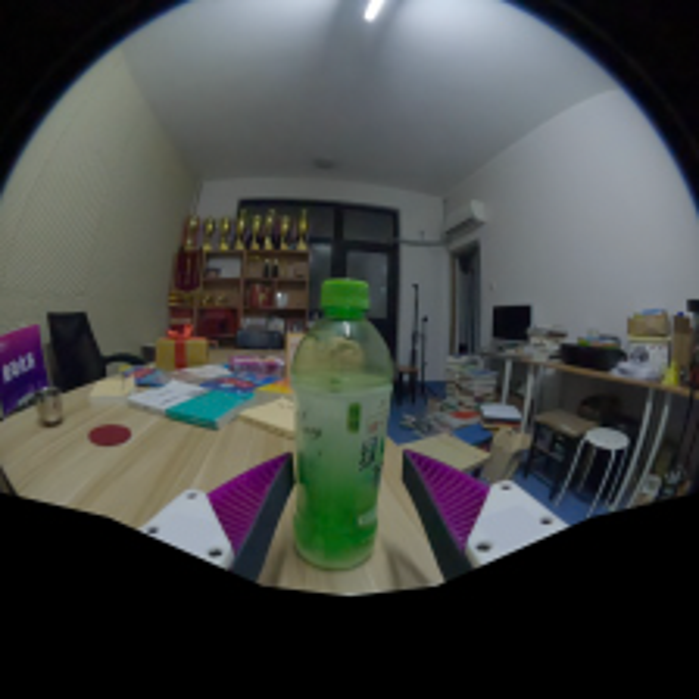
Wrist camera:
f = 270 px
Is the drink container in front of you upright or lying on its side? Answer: Upright
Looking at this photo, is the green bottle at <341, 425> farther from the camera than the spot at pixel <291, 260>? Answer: Nope
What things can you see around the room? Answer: I can see a bottle, a wooden table with books and papers, a gift box with a red ribbon, a black chair, shelves with gold trophies, a monitor, stools and an air conditioner.
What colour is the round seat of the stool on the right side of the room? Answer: The round stool seat is white.
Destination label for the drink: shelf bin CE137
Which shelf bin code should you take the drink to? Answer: The drink should go to shelf bin CE137.
